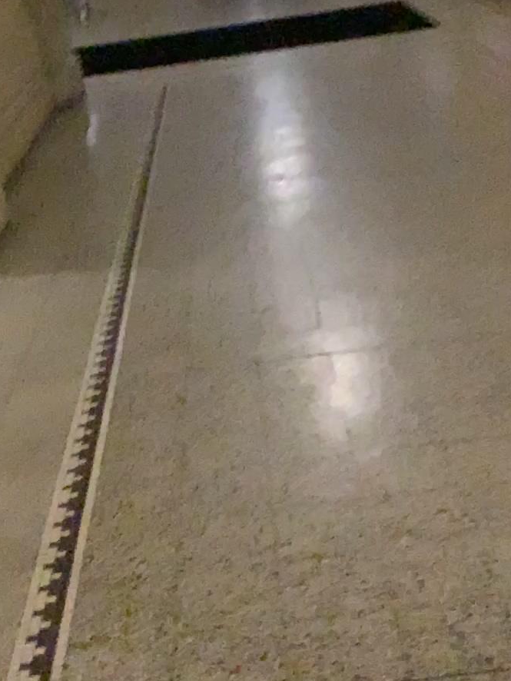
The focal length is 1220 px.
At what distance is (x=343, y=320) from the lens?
3.62 m

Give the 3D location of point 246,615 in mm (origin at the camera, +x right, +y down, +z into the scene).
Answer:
(-19, 501, 2347)

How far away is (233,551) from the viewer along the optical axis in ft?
8.38

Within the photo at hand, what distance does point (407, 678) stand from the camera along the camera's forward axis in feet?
6.96

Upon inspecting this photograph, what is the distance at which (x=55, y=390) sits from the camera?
3.44 metres

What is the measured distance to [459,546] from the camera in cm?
247

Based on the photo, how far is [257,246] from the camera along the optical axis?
4.35 metres

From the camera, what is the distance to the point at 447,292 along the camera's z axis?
3718 mm

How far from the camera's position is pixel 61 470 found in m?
2.97

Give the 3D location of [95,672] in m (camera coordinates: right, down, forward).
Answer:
(-0.28, 0.58, 2.24)

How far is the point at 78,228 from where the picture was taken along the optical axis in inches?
191
